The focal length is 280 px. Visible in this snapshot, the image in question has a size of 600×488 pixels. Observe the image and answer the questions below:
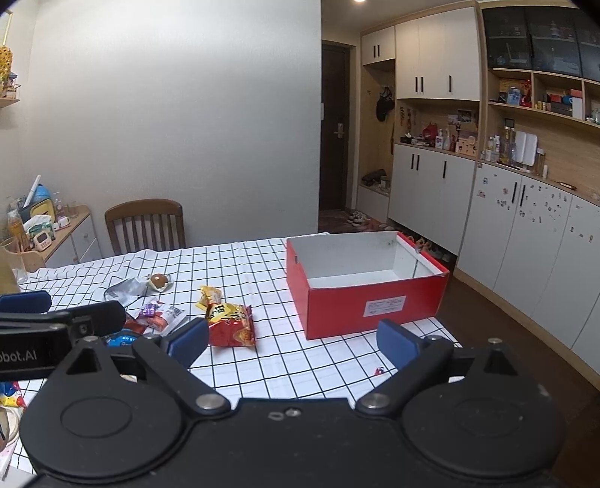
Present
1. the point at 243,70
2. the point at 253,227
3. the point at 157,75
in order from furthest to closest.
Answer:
the point at 253,227 → the point at 243,70 → the point at 157,75

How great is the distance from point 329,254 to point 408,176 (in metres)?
2.15

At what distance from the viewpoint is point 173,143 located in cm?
120.4

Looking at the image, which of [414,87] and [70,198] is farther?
[414,87]

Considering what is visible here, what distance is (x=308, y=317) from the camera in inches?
17.67

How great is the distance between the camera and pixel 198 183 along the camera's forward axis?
1.33 m

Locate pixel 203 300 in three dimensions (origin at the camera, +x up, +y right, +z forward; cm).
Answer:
(-9.0, -18.7, 54.4)

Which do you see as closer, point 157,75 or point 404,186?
point 157,75

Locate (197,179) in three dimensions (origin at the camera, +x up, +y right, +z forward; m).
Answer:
(0.389, -0.495, 1.323)

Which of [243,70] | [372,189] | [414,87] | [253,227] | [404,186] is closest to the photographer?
[243,70]

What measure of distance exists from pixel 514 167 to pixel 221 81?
2007 millimetres

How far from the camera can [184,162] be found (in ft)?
4.14

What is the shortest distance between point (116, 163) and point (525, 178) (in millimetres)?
2387

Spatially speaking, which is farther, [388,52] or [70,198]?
[388,52]

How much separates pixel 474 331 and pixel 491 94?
1700 millimetres

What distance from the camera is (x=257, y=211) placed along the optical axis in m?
1.51

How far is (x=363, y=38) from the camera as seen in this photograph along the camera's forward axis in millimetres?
2416

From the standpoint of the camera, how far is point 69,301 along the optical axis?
52.6 centimetres

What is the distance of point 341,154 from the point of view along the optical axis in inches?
125.93

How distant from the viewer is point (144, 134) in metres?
1.13

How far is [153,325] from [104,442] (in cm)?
49.8

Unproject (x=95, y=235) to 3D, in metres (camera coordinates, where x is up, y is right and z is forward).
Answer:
(0.111, -1.047, 1.199)

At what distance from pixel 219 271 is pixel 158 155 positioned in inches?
34.86
